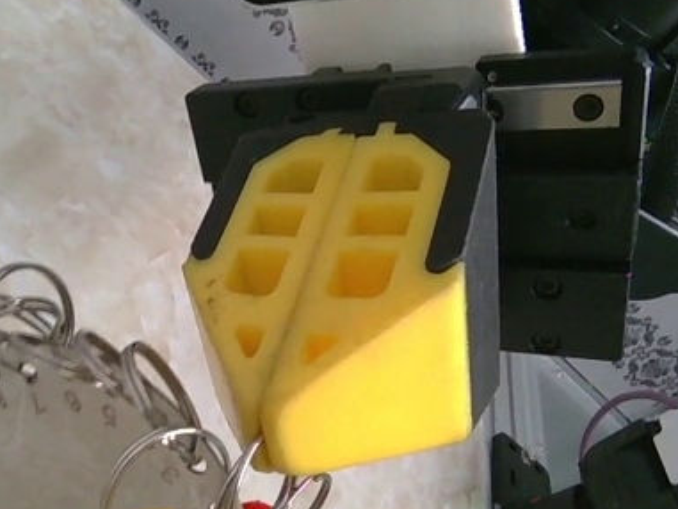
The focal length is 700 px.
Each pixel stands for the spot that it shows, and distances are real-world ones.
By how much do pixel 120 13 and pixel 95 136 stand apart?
163mm

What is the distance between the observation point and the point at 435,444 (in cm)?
11.8

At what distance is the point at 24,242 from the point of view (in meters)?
0.37

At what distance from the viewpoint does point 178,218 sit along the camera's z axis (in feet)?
1.56

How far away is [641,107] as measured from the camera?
15.1 cm

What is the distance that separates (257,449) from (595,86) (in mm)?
102

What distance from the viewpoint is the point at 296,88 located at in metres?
0.16

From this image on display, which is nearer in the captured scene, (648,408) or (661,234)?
(661,234)

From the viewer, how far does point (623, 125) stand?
0.15 metres

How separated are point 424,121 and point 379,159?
12mm

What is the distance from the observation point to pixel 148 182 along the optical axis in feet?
1.56

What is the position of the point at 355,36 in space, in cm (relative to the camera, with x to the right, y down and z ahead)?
(0.3, -5.2, 17.1)

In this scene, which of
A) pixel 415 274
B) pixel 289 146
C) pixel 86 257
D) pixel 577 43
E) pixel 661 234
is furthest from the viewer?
pixel 86 257

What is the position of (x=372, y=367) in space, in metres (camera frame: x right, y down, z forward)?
(0.005, 0.017, 0.106)

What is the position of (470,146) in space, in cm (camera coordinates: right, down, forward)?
(2.3, -1.9, 12.8)

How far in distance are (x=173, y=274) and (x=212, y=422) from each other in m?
0.10

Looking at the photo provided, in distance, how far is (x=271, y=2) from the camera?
0.15 meters

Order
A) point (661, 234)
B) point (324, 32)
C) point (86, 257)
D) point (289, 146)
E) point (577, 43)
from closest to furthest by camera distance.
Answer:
1. point (289, 146)
2. point (324, 32)
3. point (577, 43)
4. point (661, 234)
5. point (86, 257)

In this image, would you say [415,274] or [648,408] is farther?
[648,408]

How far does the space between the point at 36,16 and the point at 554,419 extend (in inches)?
23.73

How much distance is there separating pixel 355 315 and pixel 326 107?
0.07 metres

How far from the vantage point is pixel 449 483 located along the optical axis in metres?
0.53

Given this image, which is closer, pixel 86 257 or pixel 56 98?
pixel 86 257
